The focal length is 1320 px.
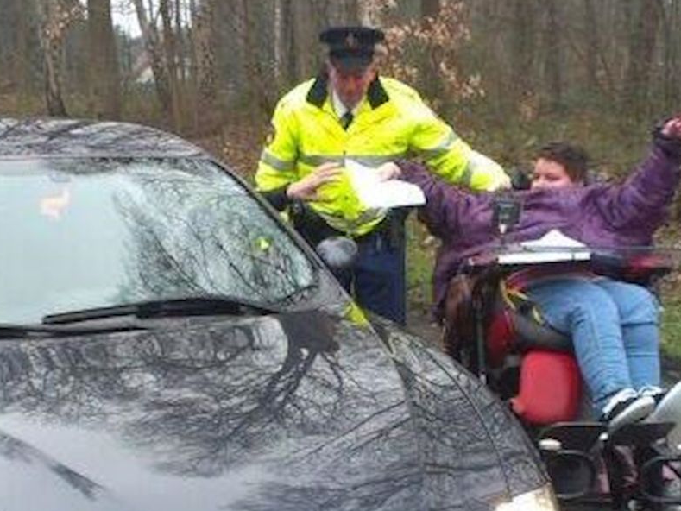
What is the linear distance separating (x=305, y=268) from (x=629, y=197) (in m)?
1.41

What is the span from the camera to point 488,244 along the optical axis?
532 cm

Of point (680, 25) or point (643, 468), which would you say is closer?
point (643, 468)

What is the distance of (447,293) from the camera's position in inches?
216

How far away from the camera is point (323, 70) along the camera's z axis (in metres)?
6.14

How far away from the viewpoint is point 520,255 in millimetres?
5004

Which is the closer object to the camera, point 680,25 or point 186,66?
point 680,25

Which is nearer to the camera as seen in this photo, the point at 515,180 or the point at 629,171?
the point at 515,180

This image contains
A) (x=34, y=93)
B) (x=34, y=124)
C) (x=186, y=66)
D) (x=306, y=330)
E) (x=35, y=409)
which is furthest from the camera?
(x=34, y=93)

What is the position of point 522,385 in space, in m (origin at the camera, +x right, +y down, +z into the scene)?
(0.69, 0.49, 5.01)

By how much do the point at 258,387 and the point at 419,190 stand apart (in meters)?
2.08

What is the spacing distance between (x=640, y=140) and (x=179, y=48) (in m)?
13.2

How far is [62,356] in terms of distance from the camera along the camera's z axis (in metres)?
3.63

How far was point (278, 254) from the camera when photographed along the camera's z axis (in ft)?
15.6

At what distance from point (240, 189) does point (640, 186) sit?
62.1 inches

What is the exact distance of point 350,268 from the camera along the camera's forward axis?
4930 mm

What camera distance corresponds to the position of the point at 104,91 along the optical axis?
81.6 feet

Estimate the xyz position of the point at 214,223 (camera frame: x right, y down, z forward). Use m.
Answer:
(-0.46, -0.12, 4.77)

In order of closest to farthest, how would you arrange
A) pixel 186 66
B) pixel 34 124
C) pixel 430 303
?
1. pixel 34 124
2. pixel 430 303
3. pixel 186 66

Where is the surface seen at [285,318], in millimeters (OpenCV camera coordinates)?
(-174, 200, 4153)

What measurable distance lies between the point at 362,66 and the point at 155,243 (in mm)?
1712

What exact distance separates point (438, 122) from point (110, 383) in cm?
299

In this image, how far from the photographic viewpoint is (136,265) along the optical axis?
4344mm
